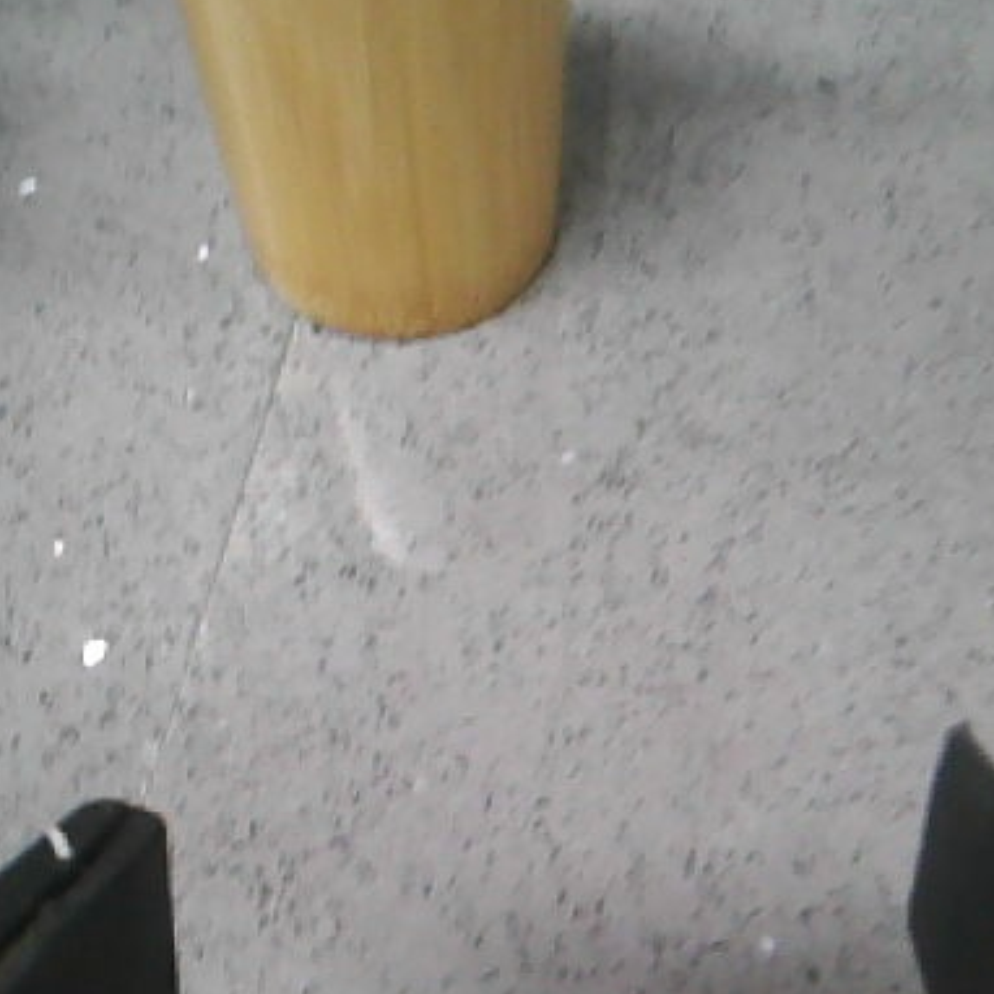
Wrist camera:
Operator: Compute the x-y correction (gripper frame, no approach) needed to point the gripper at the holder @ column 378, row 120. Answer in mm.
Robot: left: 30mm; up: 58mm
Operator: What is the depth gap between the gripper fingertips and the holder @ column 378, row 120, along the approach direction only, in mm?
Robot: approx. 166mm
